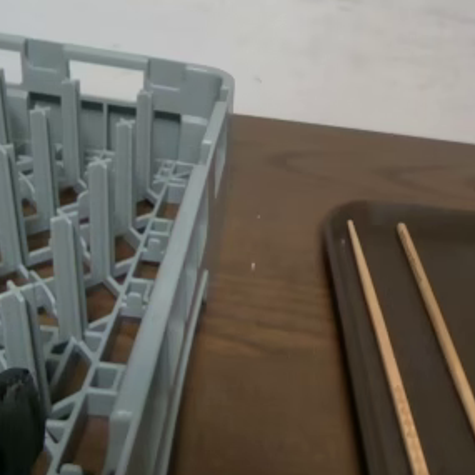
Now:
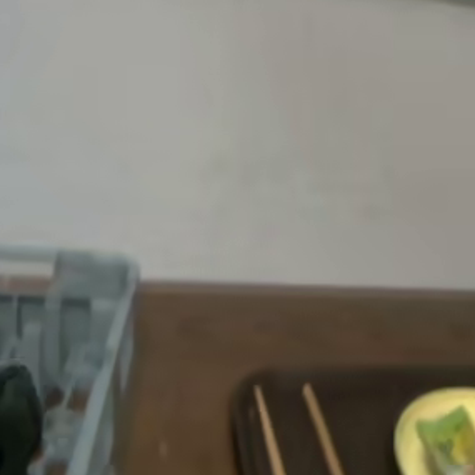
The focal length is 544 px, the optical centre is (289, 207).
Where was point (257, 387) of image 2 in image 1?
[350, 222]
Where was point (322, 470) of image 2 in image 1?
[417, 304]
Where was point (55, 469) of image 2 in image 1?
[147, 265]
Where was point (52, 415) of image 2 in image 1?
[142, 222]
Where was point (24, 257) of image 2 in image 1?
[114, 60]
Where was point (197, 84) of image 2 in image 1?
out of view
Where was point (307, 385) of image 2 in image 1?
[401, 224]
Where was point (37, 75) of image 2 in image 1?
out of view
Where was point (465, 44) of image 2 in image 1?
out of view
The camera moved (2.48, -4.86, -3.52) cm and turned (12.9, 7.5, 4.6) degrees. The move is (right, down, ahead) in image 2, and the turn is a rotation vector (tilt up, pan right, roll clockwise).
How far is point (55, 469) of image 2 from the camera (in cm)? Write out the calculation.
Match in image 1: (147, 265)
Lens distortion: small
Without the rotation = (147, 265) rotated by (-12.9, -7.5, -4.6) degrees = (68, 416)
Parallax in y = 416 - 469 = -53 px
Pixels from centre = 416 - 207 = 209 px
Depth = (focal length · move down - pixels from centre · move ahead) / parallax = (544 · (-4.86) - 209 · (-3.52)) / (-53) = (-2643.84 - (-735.68)) / (-53) = -1908.16 / (-53) = 36.0 cm
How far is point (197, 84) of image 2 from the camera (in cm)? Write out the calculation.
Match in image 1: out of view, so can't triangulate
Estimated depth ≈ 58.0 cm
